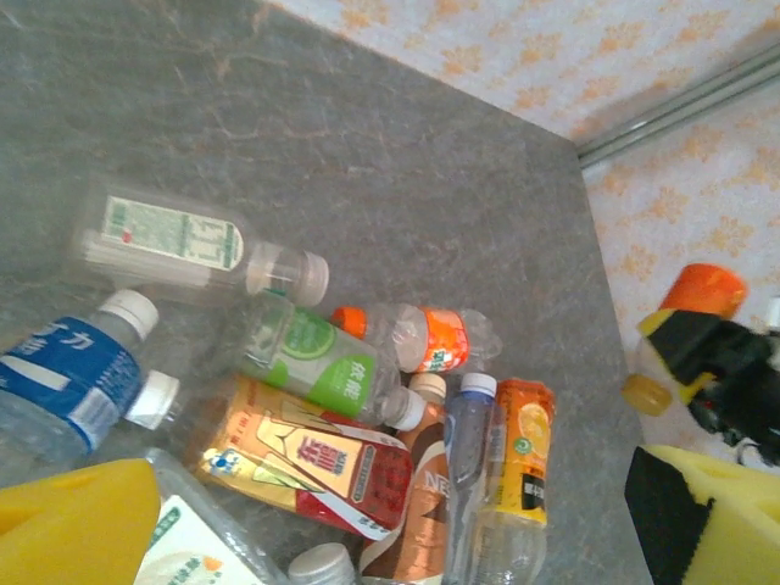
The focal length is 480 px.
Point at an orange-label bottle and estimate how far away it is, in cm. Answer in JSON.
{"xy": [527, 402], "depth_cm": 44.8}
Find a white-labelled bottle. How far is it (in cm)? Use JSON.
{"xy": [326, 563], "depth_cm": 30.0}
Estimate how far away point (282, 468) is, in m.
0.276
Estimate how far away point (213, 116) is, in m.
0.377
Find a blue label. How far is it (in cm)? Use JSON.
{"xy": [71, 371], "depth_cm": 22.6}
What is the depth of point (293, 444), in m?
0.282
